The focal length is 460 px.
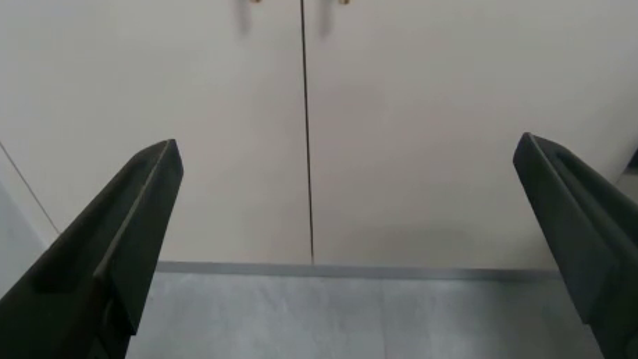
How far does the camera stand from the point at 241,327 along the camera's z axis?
70.1 cm

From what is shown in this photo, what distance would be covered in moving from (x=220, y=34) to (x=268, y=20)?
0.156 ft

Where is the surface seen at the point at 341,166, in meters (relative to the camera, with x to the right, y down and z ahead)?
(0.025, -0.015, 0.517)

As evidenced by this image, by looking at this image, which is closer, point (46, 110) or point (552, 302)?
point (46, 110)

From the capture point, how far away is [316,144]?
497 millimetres

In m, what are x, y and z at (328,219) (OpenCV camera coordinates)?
(0.012, 0.050, 0.581)

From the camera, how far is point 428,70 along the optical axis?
0.430 meters

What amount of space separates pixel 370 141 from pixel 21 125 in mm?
384

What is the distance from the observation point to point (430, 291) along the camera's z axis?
73.3 centimetres

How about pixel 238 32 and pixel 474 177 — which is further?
pixel 474 177

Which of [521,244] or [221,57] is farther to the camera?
[521,244]

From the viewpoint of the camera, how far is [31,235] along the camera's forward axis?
0.631 m

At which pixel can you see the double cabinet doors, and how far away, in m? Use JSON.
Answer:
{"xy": [431, 98], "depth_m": 0.451}

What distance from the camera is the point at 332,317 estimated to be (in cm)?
70.7

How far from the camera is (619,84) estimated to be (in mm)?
436

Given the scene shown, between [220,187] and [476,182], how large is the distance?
0.989 feet

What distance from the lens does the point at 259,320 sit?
70.7cm

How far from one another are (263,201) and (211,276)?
10.13 inches
